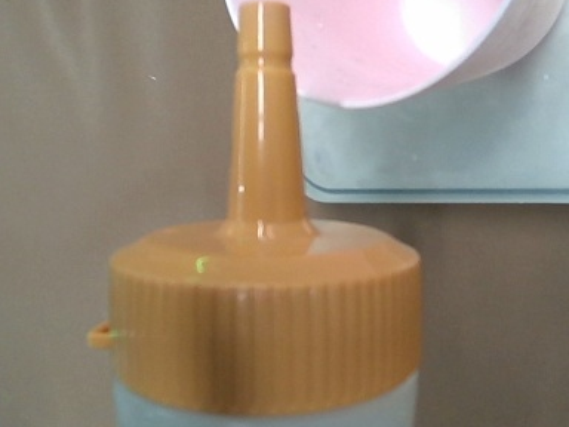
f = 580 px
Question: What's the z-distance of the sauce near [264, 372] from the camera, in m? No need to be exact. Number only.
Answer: 0.07

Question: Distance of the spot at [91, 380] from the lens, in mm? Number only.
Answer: 449

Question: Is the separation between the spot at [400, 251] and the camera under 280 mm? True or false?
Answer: True.

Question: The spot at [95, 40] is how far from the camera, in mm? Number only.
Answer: 366

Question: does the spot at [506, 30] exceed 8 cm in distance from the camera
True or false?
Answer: True.

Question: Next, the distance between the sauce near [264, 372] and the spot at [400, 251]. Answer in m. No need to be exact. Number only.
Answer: 0.06

